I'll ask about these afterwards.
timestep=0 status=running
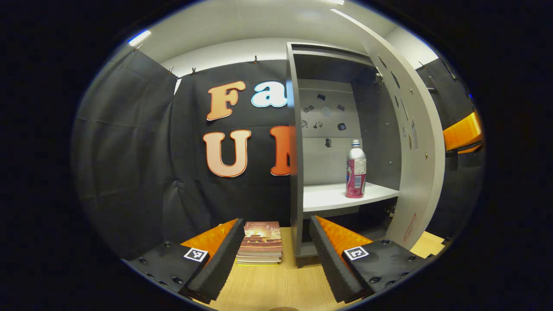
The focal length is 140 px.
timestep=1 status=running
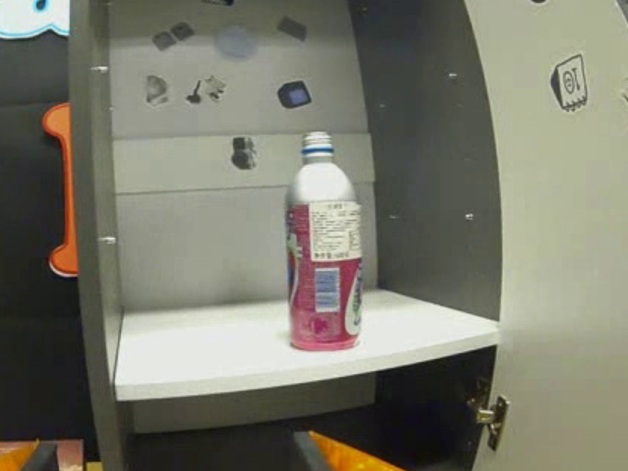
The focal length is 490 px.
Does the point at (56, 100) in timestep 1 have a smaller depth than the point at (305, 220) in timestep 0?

No.

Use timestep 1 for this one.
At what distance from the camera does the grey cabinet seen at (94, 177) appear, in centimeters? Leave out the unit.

30.5

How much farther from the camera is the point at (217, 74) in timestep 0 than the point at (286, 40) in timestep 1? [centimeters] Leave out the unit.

16.8

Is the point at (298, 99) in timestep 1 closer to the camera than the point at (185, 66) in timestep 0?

Yes.

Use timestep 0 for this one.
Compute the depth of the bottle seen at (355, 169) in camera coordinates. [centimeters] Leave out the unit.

36.7

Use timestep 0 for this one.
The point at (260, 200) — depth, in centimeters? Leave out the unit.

80.1

